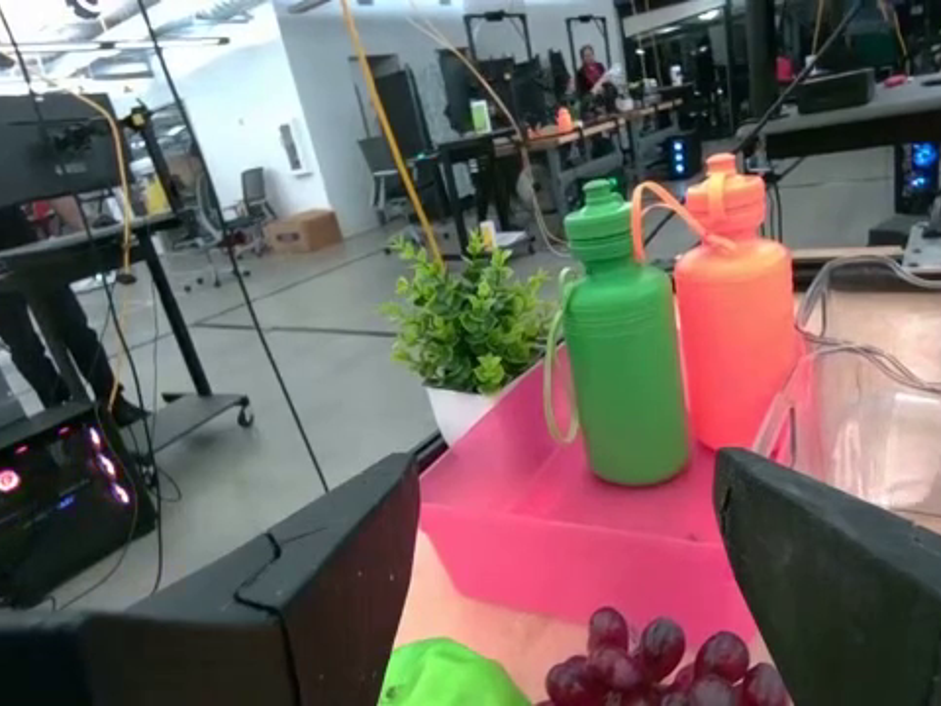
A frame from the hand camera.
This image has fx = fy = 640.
Which one, up or down in the camera frame, makes the tool point straight at the pink tray at (559,542)?
down
how far forward must the claw go to be level with the green bottle at (614,316)
Answer in millimetres.
269
How much further along its pointing direction must the tool tip go to reach the level of the small leafy plant at (471,314) (millimetres)?
333
Sideways distance, fingertips to the orange bottle at (732,283) (millimetres)? Use signs: + is left.
-126
does the tool need to go right to center on the small leafy plant at (471,314)
No
With respect to the gripper, is the green bottle at (614,316) located on the left or on the right?
right
